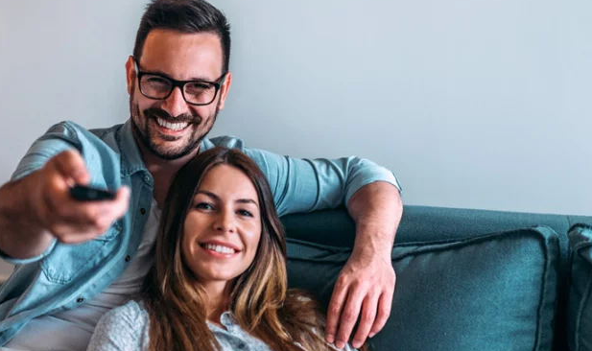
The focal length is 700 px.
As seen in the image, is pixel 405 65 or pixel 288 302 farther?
pixel 405 65

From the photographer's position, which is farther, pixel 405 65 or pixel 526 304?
pixel 405 65

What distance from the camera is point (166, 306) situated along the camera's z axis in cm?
126

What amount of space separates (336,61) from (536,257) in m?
0.68

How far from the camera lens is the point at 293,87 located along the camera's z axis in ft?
5.86

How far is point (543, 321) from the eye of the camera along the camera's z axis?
4.48ft

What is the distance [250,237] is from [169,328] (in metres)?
0.22

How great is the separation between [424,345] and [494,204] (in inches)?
23.0

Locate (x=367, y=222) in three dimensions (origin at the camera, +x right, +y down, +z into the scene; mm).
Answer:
(140, 95, 1426)

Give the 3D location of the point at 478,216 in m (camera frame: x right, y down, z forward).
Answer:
(0.38, 0.09, 1.54)

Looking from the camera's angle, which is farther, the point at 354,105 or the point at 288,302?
the point at 354,105

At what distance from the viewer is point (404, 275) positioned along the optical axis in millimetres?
1383

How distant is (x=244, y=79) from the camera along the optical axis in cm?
180

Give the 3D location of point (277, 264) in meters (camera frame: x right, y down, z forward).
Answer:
(-0.04, 0.17, 1.37)

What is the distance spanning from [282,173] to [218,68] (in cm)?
27

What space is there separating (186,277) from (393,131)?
2.34 ft

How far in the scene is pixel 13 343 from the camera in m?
1.33

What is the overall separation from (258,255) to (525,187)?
2.45 feet

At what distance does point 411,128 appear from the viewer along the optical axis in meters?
1.76

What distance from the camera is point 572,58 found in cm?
168

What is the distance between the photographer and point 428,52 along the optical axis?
1723 millimetres
